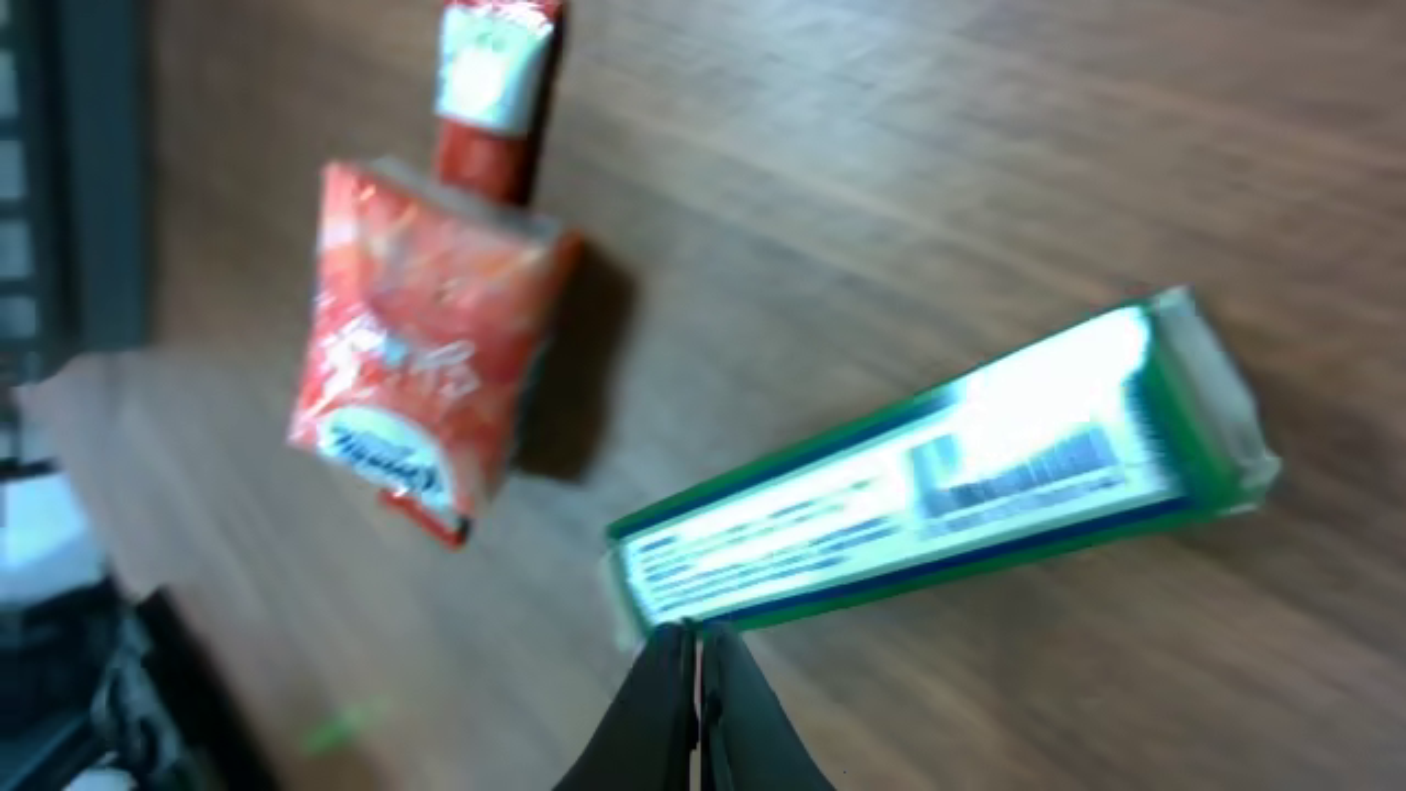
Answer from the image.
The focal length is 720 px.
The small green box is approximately 2.4 centimetres in width.
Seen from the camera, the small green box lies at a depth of 8.0 centimetres.
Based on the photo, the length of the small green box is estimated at 10.1 centimetres.
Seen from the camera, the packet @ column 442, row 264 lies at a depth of 14.9 centimetres.
